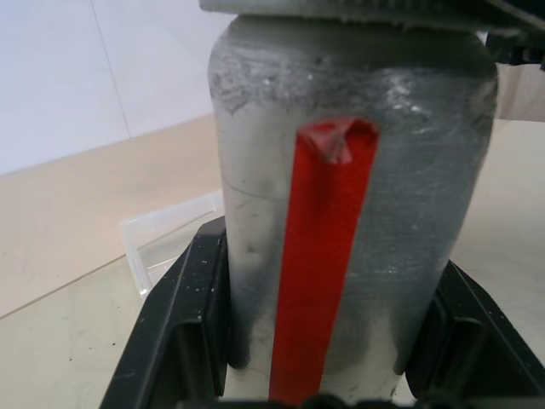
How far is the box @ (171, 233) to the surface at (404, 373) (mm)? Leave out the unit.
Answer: 248
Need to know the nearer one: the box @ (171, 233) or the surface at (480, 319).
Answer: surface at (480, 319)
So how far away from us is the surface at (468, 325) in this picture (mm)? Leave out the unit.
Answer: 60
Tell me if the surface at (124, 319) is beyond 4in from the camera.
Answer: yes
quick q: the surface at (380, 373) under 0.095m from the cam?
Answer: yes
